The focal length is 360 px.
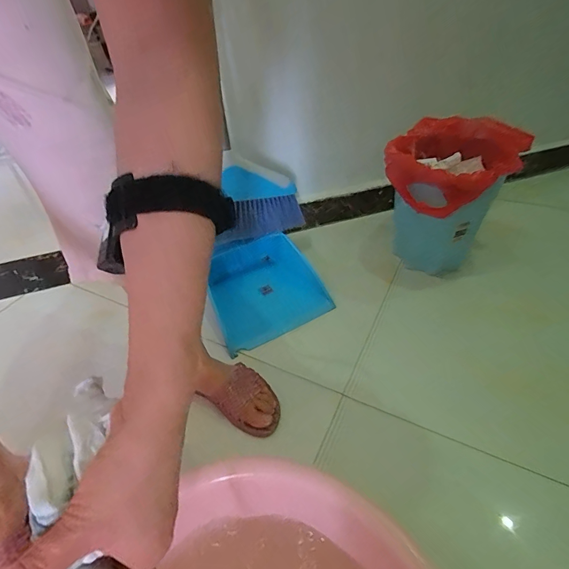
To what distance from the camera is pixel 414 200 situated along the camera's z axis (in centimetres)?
70.6

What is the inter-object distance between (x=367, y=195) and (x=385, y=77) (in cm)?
33.8

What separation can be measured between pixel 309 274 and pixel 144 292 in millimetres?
595

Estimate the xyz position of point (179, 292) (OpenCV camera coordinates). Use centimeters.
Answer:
(-6.2, 0.5, 21.6)

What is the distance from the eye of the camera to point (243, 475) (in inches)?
16.04

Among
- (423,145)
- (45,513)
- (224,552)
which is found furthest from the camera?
(423,145)

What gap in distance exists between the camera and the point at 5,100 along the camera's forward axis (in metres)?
0.326

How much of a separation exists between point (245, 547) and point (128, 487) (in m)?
0.326

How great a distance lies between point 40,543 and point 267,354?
21.23 inches

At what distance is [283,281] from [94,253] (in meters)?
0.454

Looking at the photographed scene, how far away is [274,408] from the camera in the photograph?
2.005ft

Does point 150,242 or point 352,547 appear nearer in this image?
point 150,242

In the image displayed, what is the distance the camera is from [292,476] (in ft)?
1.323

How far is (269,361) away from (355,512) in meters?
0.347

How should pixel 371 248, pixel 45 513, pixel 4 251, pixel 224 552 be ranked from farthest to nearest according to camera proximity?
pixel 4 251 → pixel 371 248 → pixel 224 552 → pixel 45 513

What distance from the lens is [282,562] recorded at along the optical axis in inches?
16.66

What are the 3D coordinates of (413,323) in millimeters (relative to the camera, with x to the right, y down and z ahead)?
(275, 84, 772)

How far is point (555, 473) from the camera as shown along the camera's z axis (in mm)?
509

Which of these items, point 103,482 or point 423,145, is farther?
point 423,145

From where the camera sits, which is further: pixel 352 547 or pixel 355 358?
pixel 355 358

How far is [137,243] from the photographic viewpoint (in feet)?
0.708

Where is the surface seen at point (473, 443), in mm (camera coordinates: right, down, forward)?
(290, 244, 557)

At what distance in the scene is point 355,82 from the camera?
779 mm
